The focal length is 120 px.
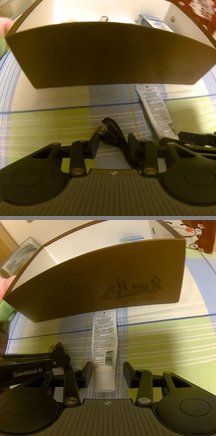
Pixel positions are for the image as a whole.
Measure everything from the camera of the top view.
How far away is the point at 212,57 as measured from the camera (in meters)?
0.143

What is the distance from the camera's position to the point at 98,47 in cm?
12.9

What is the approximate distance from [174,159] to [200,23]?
0.971 feet

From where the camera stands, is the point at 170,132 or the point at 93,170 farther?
the point at 170,132

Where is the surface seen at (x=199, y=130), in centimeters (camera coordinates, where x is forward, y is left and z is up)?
(19.7, -18.5, -4.8)

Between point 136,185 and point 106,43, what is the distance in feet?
0.435

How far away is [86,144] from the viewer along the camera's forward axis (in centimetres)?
10.4

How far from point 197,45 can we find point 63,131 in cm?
23.2

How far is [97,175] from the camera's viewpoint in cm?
5.8

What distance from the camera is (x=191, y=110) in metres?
0.213

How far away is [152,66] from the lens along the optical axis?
0.172 m

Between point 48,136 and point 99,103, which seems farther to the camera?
point 99,103

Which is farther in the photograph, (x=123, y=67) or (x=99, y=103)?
(x=99, y=103)

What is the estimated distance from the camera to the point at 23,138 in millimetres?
159

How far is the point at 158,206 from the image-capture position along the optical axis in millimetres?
35

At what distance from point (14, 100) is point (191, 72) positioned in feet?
1.085

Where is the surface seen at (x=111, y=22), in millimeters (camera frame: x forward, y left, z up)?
(99, -2, 83)
